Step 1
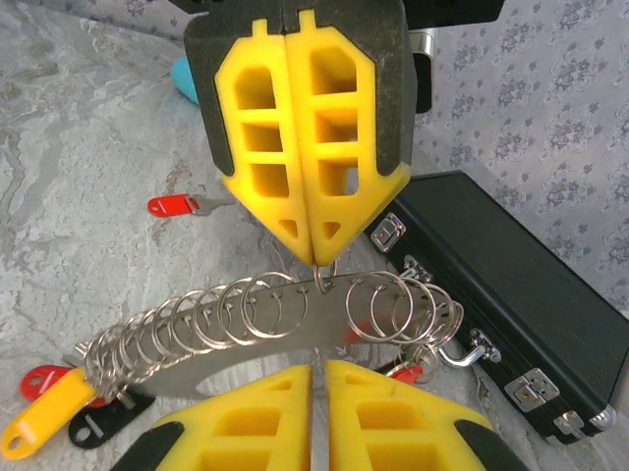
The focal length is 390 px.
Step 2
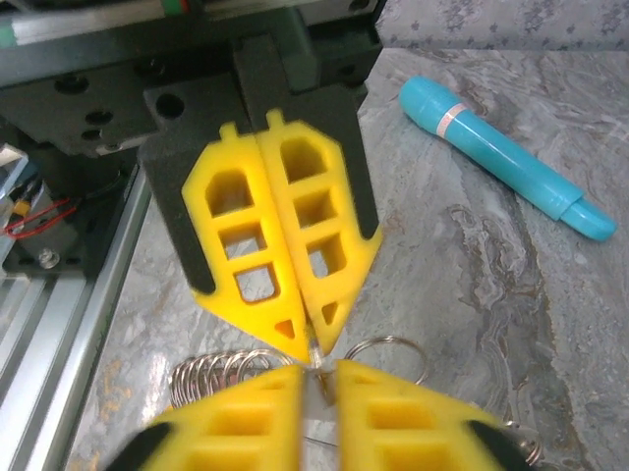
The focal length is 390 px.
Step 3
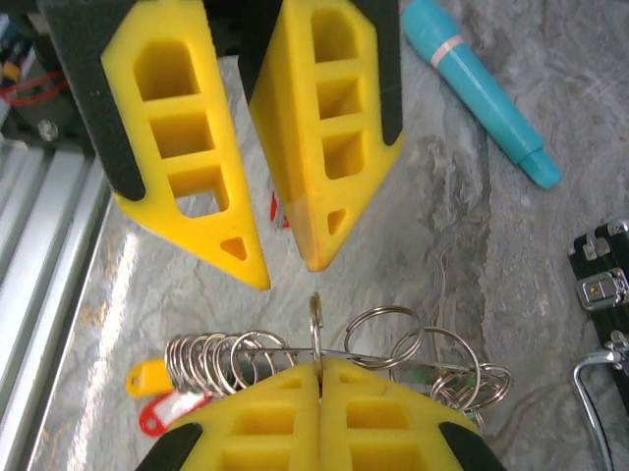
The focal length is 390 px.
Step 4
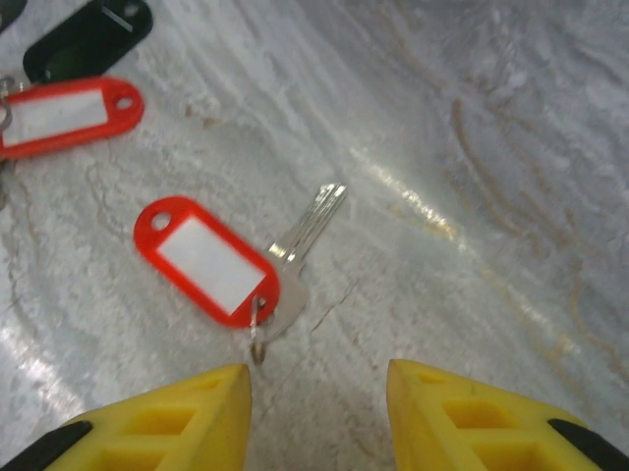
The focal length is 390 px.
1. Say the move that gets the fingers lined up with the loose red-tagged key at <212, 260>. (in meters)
0.031 metres left, then 0.018 metres up
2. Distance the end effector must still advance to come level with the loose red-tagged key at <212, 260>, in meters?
approximately 0.028 metres
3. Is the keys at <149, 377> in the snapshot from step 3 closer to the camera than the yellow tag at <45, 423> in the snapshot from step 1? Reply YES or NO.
NO
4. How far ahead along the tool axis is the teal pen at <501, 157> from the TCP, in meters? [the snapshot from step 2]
approximately 0.273 metres
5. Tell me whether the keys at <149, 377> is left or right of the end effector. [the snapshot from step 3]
left
